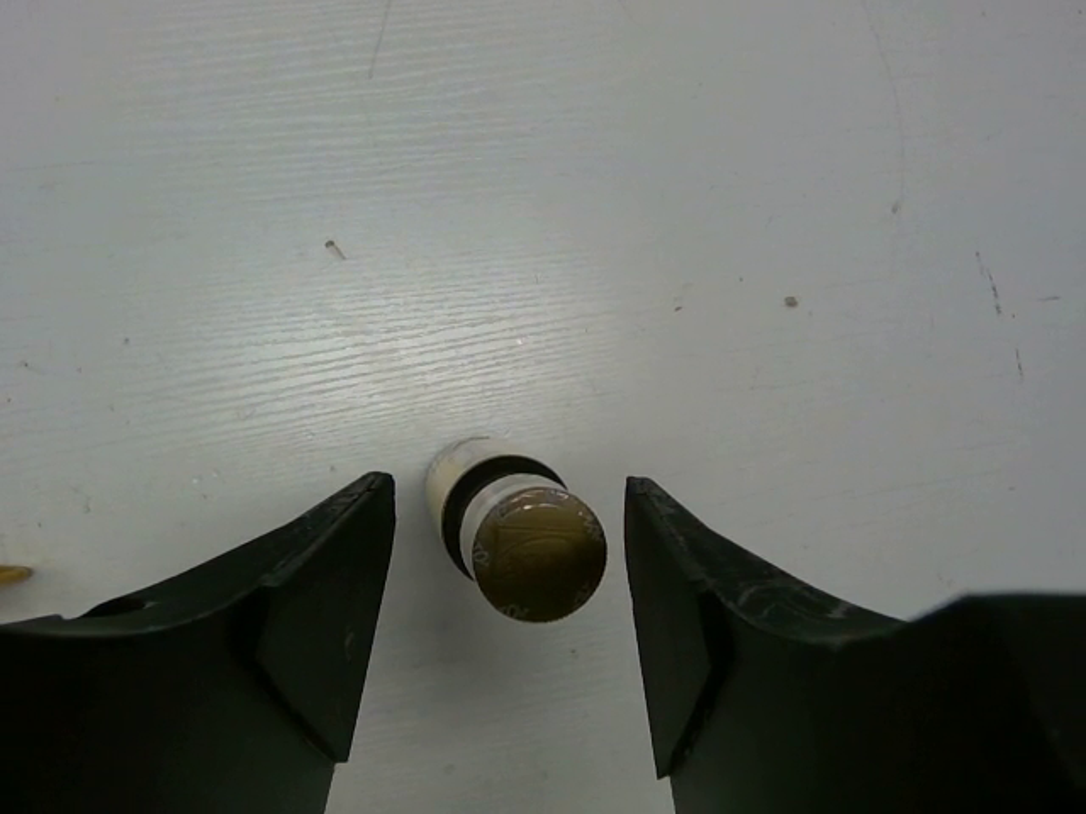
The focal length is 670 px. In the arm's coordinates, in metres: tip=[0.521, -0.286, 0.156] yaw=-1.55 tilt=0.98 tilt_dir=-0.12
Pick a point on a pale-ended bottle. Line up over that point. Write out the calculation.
Pale-ended bottle: at (521, 538)
Spot straight below the gripper: (506, 488)
Error right in the picture ≈ 0.001 m
Error up in the picture ≈ -0.009 m
Picture right, in the arm's axes = (cos(yaw), sin(yaw)) = (cos(-1.55), sin(-1.55)) = (0.021, -1.000)
Picture up, in the arm's axes = (-sin(yaw), cos(yaw)) = (1.000, 0.021)
Move = error right × picture right + error up × picture up = 0.001 × (0.021, -1.000) + (-0.009) × (1.000, 0.021) = (-0.009, -0.001) m
Target = tip + move = (0.521, -0.286) + (-0.009, -0.001) = (0.512, -0.287) m
Length of the move = √((-0.009)² + (-0.001)²) = 0.009 m
Lined up to begin with (within 0.02 m)? 0.009 < 0.02, so yes
